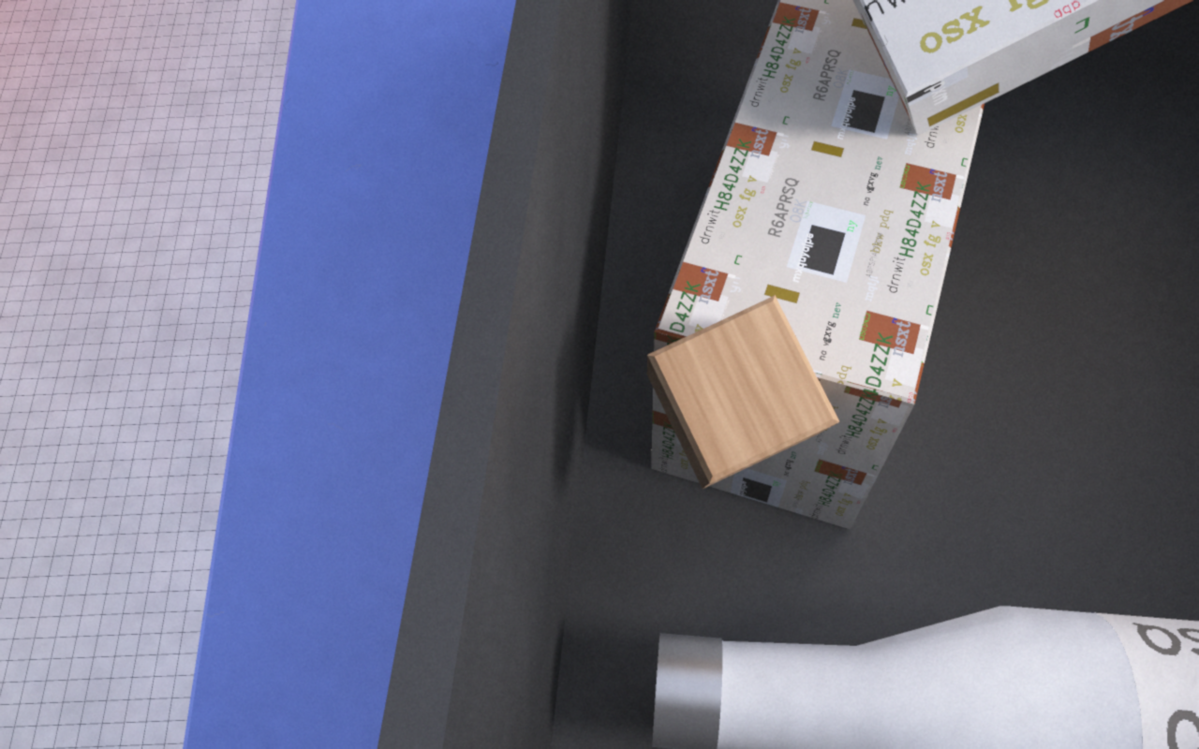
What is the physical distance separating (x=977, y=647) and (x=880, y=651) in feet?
0.081

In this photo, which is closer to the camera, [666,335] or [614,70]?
[666,335]

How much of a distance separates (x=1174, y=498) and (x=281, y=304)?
316mm

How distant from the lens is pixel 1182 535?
333 millimetres

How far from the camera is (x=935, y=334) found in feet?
1.216

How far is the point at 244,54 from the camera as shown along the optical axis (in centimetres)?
129.9

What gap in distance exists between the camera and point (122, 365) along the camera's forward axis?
1.092m

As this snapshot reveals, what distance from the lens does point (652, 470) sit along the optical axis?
1.147 feet

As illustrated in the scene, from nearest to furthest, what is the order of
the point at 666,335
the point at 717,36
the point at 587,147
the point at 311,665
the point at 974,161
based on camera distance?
1. the point at 666,335
2. the point at 587,147
3. the point at 311,665
4. the point at 974,161
5. the point at 717,36

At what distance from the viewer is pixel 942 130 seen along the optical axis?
29.8cm

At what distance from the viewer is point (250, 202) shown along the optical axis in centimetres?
118.8

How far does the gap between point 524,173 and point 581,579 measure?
169 millimetres

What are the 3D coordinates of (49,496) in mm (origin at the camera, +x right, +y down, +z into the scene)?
(-539, 120, 1024)

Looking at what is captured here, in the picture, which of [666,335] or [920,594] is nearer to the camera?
[666,335]

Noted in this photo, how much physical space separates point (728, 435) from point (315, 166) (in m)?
0.256

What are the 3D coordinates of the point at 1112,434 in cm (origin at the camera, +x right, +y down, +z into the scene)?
(17.2, 2.0, 35.0)

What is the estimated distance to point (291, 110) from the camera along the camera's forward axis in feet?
1.428

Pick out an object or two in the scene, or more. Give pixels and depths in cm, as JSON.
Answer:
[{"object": "box", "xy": [827, 248], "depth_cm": 28.0}]
